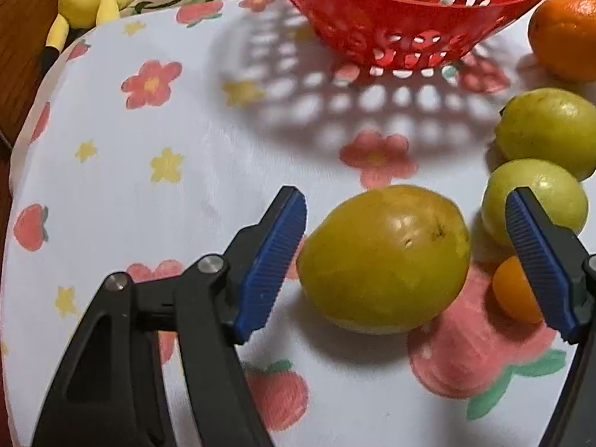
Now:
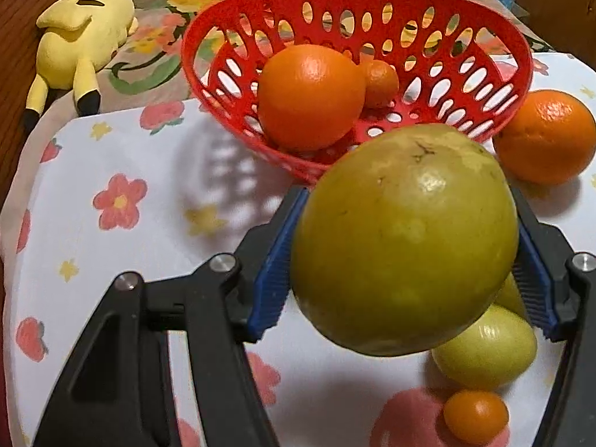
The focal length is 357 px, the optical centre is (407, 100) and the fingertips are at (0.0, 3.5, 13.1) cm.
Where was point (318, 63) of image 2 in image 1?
out of view
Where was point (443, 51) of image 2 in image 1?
out of view
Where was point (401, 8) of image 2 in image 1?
out of view
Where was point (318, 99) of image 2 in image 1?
out of view
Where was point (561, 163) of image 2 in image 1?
[592, 58]
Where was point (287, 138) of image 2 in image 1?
[336, 7]
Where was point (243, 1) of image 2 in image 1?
out of view
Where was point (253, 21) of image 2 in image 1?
out of view
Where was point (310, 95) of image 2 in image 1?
out of view
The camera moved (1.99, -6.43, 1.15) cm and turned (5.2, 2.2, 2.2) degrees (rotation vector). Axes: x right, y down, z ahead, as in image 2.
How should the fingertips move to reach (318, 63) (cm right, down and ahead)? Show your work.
Same point in image 1: out of view, so can't triangulate
Depth by eye ≈ 24.9 cm
Right of the camera ≈ -6.4 cm
Down from the camera ≈ -2.6 cm
Offset = (right, down, depth) − fingertips = (-6.4, -2.6, 24.9) − (0.0, 3.5, 13.1) = (-6.4, -6.1, 11.8) cm
Between the fingers? no
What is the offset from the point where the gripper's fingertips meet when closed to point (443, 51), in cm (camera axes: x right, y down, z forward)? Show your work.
Same point in image 1: out of view, so can't triangulate
Depth by eye ≈ 32.7 cm
Right of the camera ≈ 3.4 cm
Down from the camera ≈ -4.6 cm
Offset = (right, down, depth) − fingertips = (3.4, -4.6, 32.7) − (0.0, 3.5, 13.1) = (3.4, -8.1, 19.6) cm
Between the fingers? no
